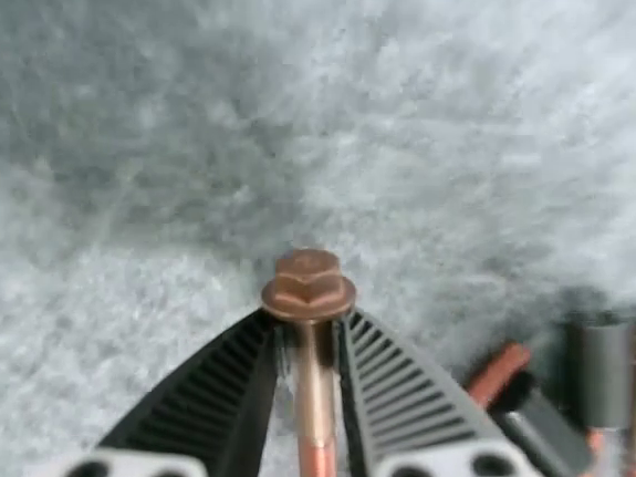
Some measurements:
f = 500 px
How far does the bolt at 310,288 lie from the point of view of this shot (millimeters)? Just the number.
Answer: 110
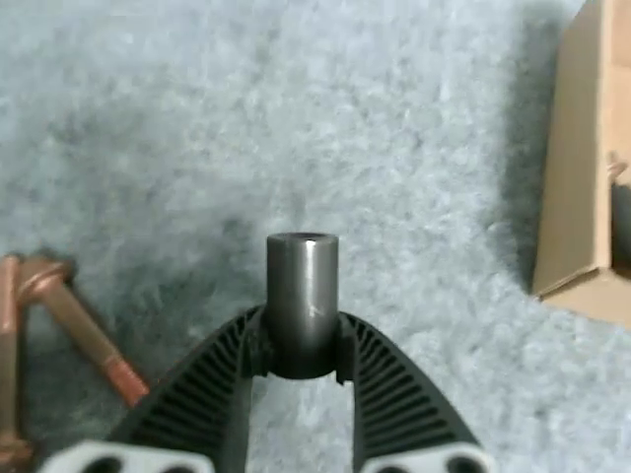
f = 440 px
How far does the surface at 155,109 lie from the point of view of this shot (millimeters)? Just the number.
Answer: 195
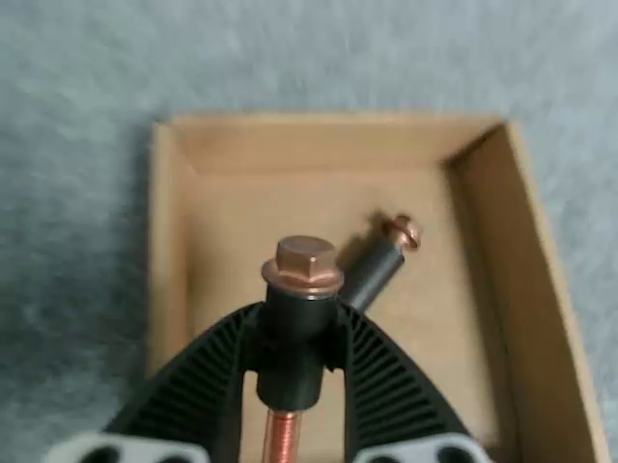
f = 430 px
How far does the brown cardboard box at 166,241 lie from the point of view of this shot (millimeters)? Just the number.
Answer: 166
